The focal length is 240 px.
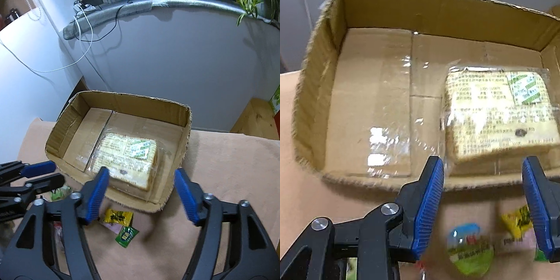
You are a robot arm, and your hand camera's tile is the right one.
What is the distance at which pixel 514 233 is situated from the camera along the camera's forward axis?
0.645 ft

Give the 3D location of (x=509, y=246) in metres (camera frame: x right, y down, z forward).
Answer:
(0.076, 0.103, 0.201)

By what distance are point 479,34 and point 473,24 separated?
0.059 ft

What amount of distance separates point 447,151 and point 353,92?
0.335 ft

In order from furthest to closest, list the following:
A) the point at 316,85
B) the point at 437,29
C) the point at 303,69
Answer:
1. the point at 437,29
2. the point at 316,85
3. the point at 303,69

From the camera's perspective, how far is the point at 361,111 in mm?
215

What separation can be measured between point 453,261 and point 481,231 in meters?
0.040

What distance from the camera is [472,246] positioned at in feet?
0.607

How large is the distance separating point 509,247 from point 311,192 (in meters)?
0.183

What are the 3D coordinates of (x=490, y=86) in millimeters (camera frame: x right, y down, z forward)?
(61, -47, 200)

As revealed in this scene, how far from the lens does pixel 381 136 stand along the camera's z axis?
21.1cm

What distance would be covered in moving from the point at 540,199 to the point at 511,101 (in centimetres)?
13.5

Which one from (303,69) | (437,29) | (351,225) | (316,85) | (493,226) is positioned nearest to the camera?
(351,225)

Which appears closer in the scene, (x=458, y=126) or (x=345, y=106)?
(x=458, y=126)

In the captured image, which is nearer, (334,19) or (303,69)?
(303,69)

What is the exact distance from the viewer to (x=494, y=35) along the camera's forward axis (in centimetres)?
24.3

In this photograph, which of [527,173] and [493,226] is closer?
[527,173]

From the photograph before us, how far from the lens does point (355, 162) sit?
204 millimetres

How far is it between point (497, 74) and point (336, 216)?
7.53 inches

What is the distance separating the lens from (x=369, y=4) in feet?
0.675

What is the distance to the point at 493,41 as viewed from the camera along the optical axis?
0.252 metres

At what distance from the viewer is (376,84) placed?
0.732 feet

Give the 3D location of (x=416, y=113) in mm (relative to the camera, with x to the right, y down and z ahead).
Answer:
(-3, -24, 221)
